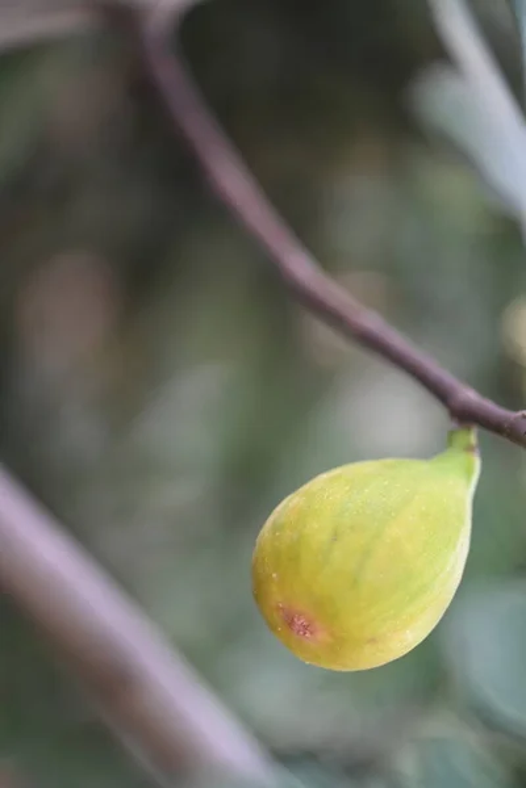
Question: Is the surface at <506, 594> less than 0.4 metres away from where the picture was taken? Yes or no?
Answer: Yes.

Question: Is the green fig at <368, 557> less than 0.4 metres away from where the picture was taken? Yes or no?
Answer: Yes.

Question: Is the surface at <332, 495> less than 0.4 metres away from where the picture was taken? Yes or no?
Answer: Yes.

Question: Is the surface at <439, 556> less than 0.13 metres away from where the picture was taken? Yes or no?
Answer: No.

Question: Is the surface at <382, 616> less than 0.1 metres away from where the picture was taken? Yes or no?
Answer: No.

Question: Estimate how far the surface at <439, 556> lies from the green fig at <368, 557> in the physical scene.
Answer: 15 millimetres.

